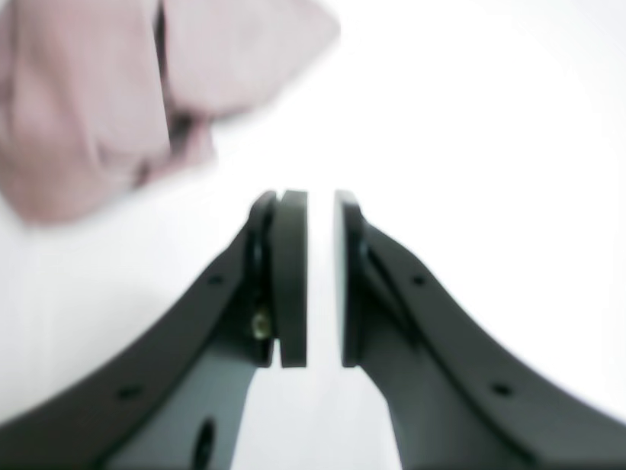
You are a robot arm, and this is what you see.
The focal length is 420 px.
- dist the point at x=264, y=133 to the point at x=114, y=322?
A: 296 mm
B: 144 mm
- B: 144 mm
- Looking at this photo, what's the depth of the point at x=264, y=133?
A: 190 mm
B: 273 mm
- B: 273 mm
- Which would the camera see as farther away: the point at x=124, y=136 or the point at x=231, y=59?
A: the point at x=231, y=59
B: the point at x=124, y=136
- A: the point at x=231, y=59
- What is the direct line distance between the point at x=514, y=149 and the point at x=231, y=59?
A: 305 mm
B: 490 mm
C: 189 mm
- C: 189 mm
- What is the distance between the camera and the point at x=607, y=245?
A: 235 mm
B: 120 mm
C: 459 mm
D: 897 mm
- A: 235 mm
- Quick one: depth of the point at x=335, y=388?
A: 438 mm
B: 203 mm
- B: 203 mm
- Estimate depth: the point at x=514, y=149.
A: 182 mm
B: 265 mm
- B: 265 mm
